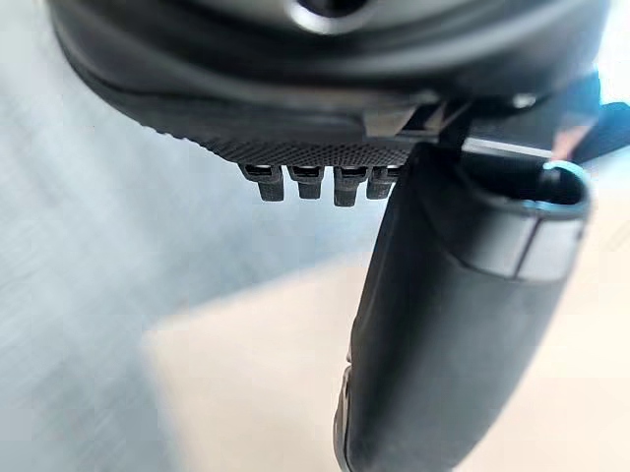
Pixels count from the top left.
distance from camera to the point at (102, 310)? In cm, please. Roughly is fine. Roughly 53 cm.
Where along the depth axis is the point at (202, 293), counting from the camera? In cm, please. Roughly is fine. Somewhere near 66 cm.
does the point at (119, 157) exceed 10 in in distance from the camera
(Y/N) Y
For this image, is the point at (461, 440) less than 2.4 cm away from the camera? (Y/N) N
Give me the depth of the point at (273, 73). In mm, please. 41 mm or so.
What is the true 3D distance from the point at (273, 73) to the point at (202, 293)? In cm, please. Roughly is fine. 69 cm
